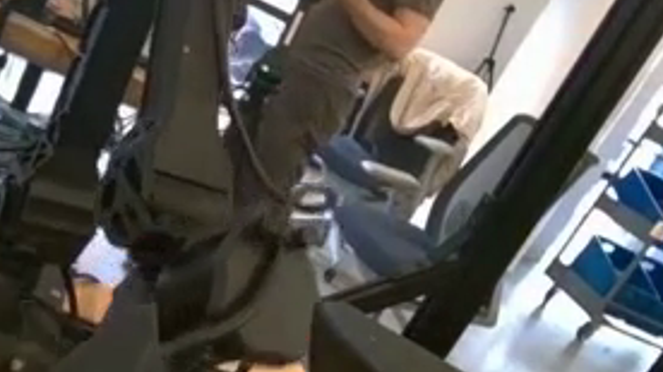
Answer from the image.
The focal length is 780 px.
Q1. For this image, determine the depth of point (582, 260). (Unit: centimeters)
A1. 513.2 centimeters

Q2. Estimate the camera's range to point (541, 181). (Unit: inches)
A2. 26.6 inches

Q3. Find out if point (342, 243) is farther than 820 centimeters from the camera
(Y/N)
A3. N

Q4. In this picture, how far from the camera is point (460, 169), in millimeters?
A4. 3270 millimeters

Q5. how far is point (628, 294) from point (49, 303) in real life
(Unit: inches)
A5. 191.7 inches

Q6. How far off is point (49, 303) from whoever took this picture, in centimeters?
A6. 63.0 centimeters

